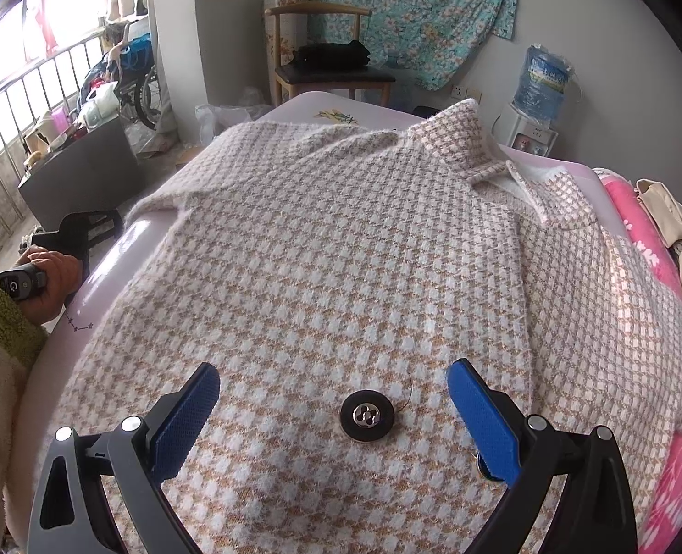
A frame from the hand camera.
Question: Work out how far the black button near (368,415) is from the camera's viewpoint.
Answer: ~132 millimeters

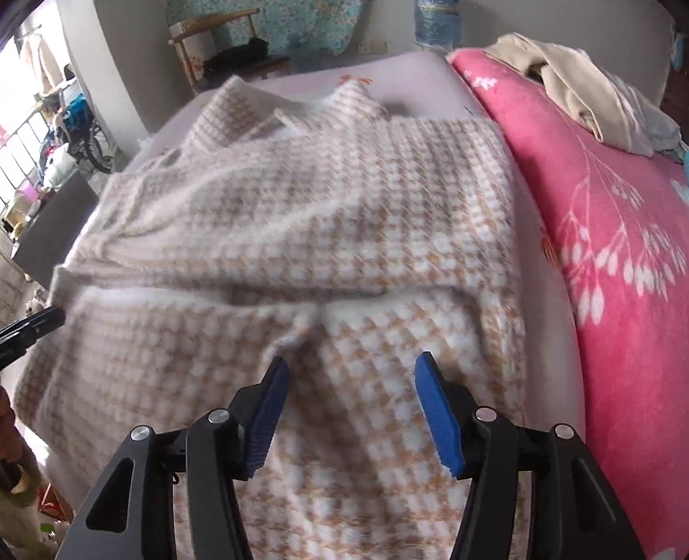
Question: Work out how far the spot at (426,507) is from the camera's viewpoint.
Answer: ~88 millimeters

